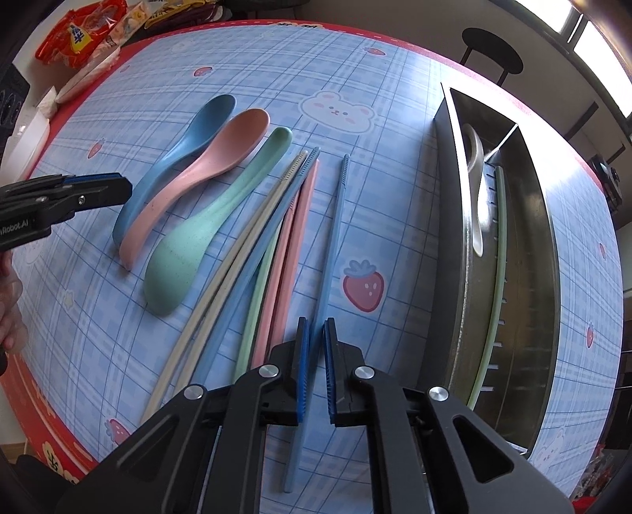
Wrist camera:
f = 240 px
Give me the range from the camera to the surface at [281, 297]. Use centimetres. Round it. 13 cm
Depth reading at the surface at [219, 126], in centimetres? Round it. 16 cm
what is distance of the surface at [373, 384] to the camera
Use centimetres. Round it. 7 cm
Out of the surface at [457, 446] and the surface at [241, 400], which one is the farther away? the surface at [241, 400]
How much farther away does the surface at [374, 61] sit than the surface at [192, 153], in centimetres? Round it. 7 cm
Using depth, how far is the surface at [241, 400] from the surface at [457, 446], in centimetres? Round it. 6 cm
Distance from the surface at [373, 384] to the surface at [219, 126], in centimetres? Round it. 19 cm
